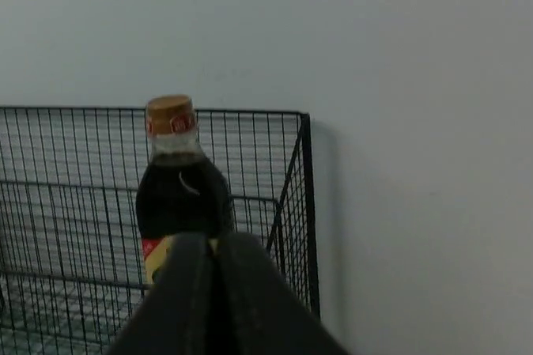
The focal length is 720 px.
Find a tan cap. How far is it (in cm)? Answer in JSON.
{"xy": [171, 118], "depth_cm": 47.0}
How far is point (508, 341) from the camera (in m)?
0.593
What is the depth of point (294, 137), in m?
0.603
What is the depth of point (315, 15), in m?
0.564
